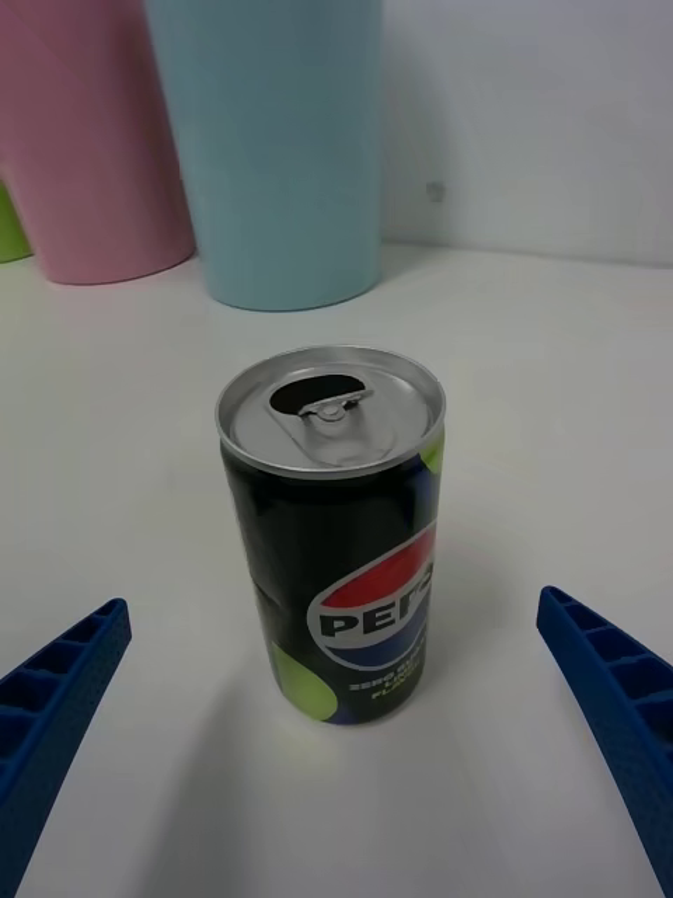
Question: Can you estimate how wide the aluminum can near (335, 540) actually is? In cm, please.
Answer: 4.7 cm

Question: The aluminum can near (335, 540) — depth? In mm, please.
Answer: 117 mm

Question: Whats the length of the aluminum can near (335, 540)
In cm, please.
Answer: 11.1 cm

